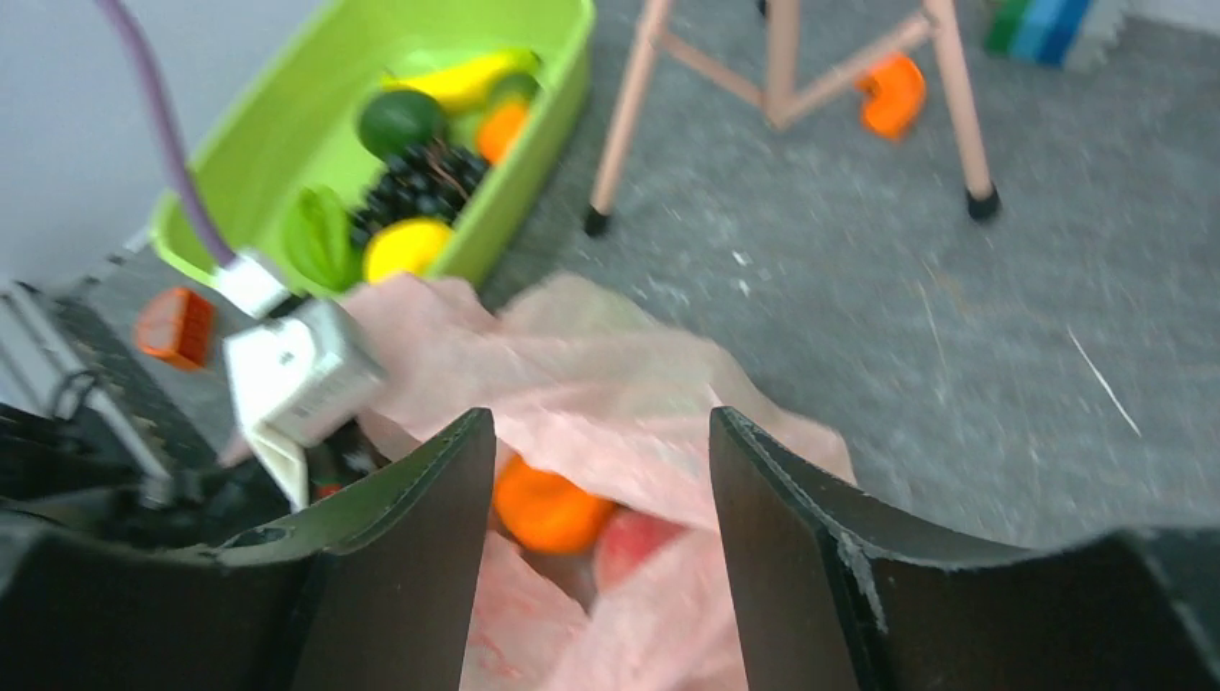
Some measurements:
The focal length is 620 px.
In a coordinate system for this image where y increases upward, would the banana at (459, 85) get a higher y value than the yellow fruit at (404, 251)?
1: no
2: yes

2

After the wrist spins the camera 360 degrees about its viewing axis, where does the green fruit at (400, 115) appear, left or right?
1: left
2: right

1

